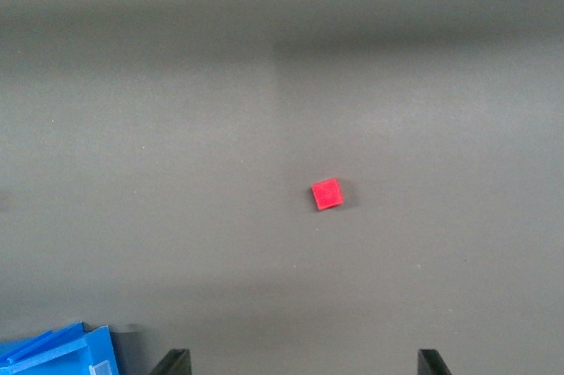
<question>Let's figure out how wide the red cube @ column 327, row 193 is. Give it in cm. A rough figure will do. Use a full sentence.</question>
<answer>From the image, the width of the red cube @ column 327, row 193 is estimated at 4 cm.</answer>
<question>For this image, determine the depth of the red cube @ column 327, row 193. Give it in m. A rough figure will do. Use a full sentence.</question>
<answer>Along the camera's viewing axis, the red cube @ column 327, row 193 is 0.58 m out.</answer>
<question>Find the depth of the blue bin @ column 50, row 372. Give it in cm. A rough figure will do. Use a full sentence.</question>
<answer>In this image, the depth of the blue bin @ column 50, row 372 is roughly 58 cm.</answer>
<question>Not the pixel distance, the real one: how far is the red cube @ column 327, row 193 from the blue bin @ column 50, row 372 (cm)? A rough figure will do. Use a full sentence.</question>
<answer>Measured in 3D, the distance from the red cube @ column 327, row 193 to the blue bin @ column 50, row 372 is 50 cm.</answer>
